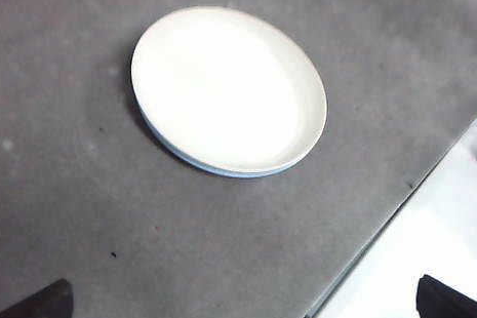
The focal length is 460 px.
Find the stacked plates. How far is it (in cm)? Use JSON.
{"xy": [230, 91], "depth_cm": 50.2}
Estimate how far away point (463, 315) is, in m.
0.10
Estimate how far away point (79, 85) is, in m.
0.46
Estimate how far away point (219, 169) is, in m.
0.45
